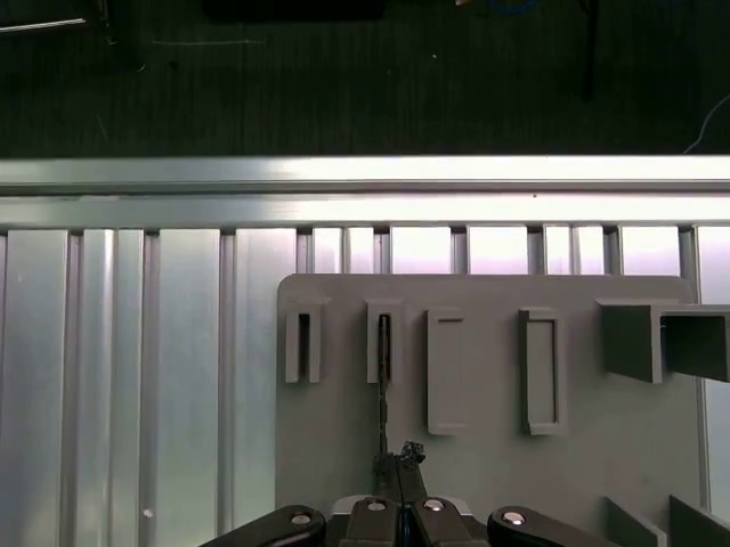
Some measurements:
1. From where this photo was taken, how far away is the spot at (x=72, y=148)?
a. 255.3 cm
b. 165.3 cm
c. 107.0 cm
c
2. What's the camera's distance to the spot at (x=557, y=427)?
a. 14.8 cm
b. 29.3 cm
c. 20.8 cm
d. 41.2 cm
c
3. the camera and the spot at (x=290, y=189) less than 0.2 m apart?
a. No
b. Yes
a
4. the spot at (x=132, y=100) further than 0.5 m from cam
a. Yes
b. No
a
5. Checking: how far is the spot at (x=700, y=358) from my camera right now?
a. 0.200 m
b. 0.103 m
a
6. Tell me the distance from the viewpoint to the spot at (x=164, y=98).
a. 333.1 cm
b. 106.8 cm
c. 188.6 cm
b
